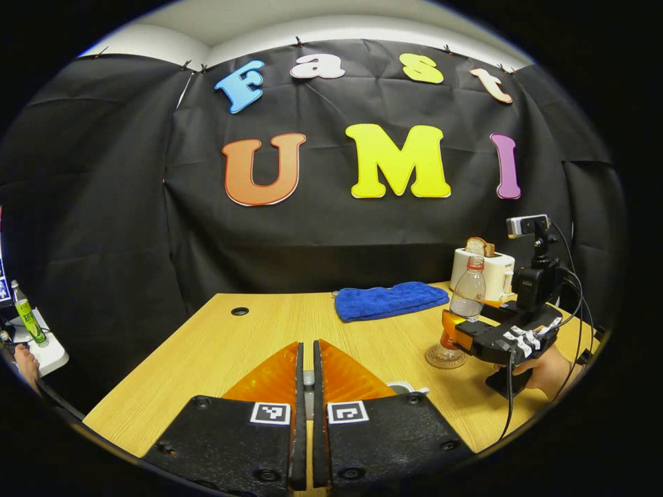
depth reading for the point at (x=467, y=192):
657 mm
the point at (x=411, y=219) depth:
686 mm
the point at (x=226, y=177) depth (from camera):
677 mm
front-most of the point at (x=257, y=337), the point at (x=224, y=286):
the point at (x=257, y=337)
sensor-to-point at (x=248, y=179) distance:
679 mm
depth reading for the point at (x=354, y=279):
716 mm
